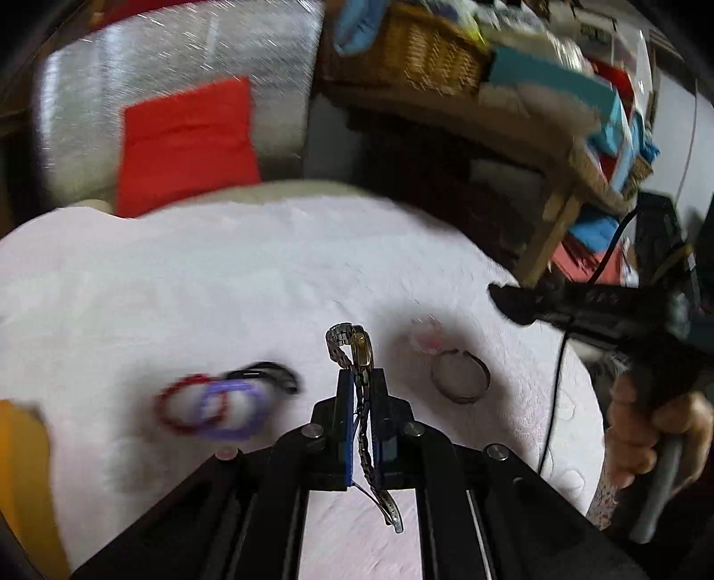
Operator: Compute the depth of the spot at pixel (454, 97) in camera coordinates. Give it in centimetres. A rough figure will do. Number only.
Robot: 35
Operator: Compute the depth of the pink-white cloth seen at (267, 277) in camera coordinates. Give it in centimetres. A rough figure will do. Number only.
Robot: 31
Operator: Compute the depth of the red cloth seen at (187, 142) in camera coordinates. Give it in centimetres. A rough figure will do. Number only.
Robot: 51
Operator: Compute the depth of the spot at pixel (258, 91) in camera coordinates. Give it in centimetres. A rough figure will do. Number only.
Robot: 61
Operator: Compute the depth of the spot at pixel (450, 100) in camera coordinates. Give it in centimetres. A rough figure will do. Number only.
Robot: 36
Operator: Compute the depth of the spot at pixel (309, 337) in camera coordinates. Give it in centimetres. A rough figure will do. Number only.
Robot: 25
